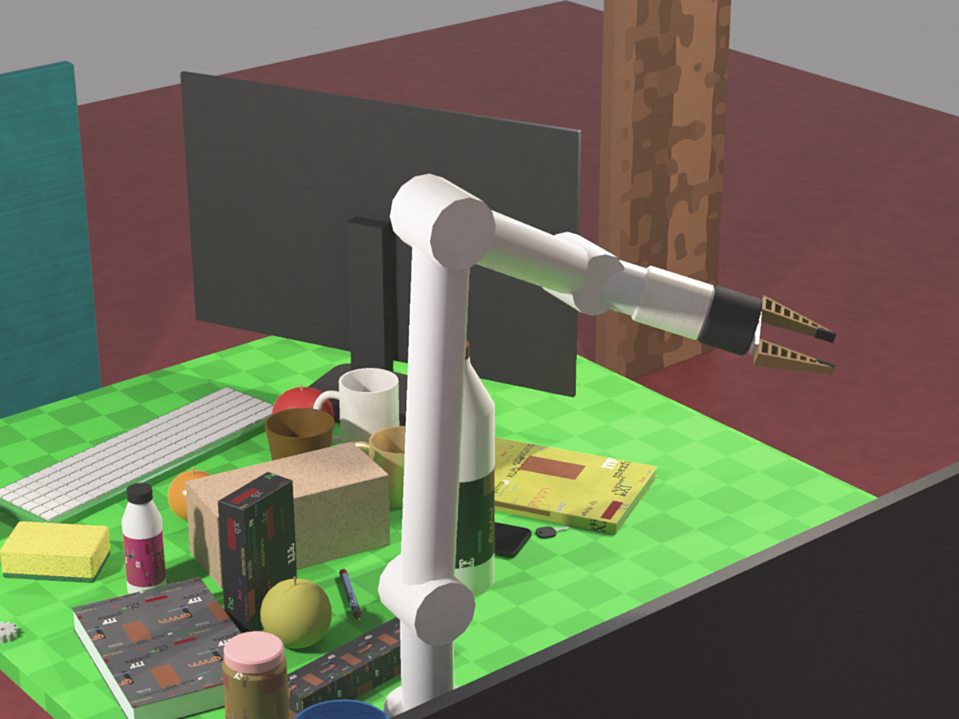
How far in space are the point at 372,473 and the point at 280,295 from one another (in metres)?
0.501

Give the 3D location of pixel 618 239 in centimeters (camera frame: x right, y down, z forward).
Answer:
(33.8, -29.3, 504.7)

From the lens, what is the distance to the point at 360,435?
107.98 inches

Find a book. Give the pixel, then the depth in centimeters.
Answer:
[159,649], 230.5 centimeters

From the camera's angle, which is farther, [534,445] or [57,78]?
[57,78]

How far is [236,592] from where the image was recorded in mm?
2367

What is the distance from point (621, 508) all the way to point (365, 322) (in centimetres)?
48.0

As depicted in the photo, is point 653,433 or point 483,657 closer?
point 483,657

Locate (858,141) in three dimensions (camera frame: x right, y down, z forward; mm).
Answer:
(1276, -733, 6970)

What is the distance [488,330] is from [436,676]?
76.1 cm

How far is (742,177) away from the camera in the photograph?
664.1 centimetres

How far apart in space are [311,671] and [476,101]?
17.398ft

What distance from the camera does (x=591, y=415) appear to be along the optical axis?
2.916m

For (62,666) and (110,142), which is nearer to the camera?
(62,666)

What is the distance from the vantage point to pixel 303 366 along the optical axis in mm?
3068

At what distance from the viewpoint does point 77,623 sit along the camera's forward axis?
2377 millimetres

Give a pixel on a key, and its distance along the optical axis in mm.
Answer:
(549, 531), 2603 mm

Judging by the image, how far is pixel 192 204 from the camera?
2967 millimetres

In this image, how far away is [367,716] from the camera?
218.3 cm
